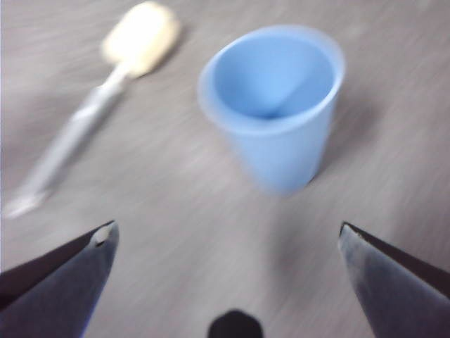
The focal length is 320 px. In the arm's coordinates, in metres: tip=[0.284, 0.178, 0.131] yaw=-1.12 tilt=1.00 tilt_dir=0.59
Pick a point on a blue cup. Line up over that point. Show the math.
Blue cup: pixel (269, 87)
Going straight down, the gripper lands at: (262, 298)
Gap right in the picture: about 0.021 m
Gap up in the picture: about 0.130 m
Picture right, in the arm's axes = (cos(yaw), sin(yaw)) = (cos(-1.12), sin(-1.12)) = (0.436, -0.900)
Picture up, in the arm's axes = (-sin(yaw), cos(yaw)) = (0.900, 0.436)
Move = gap right * picture right + gap up * picture up = 0.021 * (0.436, -0.900) + 0.130 * (0.900, 0.436) = (0.126, 0.038) m
Goal = tip + move = (0.284, 0.178) + (0.126, 0.038) = (0.410, 0.216) m
Distance to move = sqrt(0.126^2 + 0.038^2) = 0.132 m
Lined up before moving (within 0.02 m)? 0.132 >= 0.02, so no
